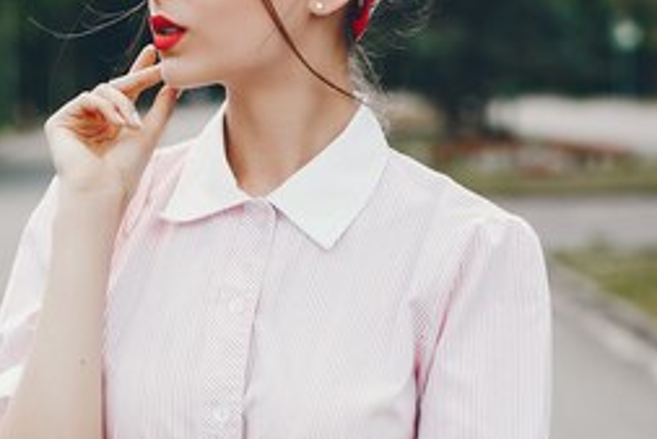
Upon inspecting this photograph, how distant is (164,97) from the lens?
1832mm

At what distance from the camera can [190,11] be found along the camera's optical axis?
1725 mm

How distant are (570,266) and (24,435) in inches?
552

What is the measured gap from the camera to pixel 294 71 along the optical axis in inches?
71.5

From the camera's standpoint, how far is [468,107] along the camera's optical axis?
111 feet

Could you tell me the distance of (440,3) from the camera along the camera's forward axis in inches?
1258

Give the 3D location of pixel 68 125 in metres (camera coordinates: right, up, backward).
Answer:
(-0.29, 0.11, -1.84)

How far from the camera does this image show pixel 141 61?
186cm

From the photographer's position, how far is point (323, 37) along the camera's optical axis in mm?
1822

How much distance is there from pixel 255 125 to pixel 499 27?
105 ft

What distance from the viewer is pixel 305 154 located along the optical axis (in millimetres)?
1838

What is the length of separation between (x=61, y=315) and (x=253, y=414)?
0.73 feet

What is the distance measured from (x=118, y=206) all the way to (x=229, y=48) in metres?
0.21

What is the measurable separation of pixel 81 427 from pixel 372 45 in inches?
29.9

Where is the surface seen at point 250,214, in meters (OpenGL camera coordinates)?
(-0.08, 0.01, -1.77)

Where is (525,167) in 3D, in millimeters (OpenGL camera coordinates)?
(3369, 884, -28418)

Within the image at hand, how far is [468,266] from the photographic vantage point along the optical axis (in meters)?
1.69

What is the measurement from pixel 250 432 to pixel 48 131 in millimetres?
462
